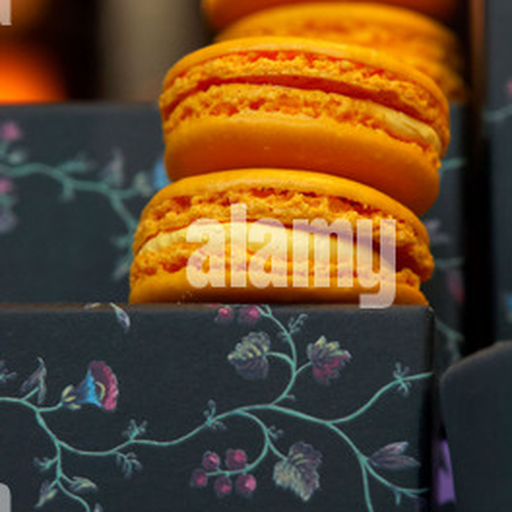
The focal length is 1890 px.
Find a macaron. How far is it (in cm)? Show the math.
Pixel: (274, 239)
Endpoints: (134, 239), (425, 243)
Span in the image = sqrt((425 - 134)^2 + (243 - 239)^2) = 291 px
Real span ≈ 4.7 cm
Depth = focal length * real span / span in the image = 1890 * 4.7 / 291 = 30.5 cm
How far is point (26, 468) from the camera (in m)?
0.294
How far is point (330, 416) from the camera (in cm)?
29.4
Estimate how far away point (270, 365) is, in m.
0.295
